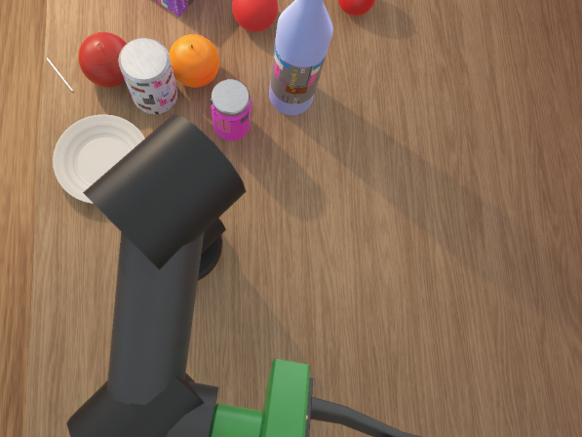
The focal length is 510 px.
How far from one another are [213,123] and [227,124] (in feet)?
0.146

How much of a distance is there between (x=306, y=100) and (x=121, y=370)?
20.93 inches

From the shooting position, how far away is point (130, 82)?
75.4cm

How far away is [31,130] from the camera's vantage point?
144.1 centimetres

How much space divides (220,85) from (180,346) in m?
0.430

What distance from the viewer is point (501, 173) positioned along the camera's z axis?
88.5 cm

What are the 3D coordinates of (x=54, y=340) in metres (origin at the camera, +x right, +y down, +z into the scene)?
(-0.352, 0.181, 0.743)

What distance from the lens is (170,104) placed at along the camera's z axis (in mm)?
836

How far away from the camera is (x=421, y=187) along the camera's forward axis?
0.864m

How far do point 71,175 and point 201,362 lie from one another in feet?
1.167

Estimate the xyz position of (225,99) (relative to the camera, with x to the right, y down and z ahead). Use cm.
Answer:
(-9.6, -17.5, 75.7)

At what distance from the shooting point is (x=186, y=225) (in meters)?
0.429

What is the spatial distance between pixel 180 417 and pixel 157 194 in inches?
8.48

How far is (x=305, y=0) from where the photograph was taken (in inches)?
24.82

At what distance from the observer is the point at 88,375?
28.98 inches

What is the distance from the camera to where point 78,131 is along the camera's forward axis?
813mm

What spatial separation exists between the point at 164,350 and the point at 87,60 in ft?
1.723

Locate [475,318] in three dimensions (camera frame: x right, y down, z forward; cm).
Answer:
(29.4, 16.0, 81.7)
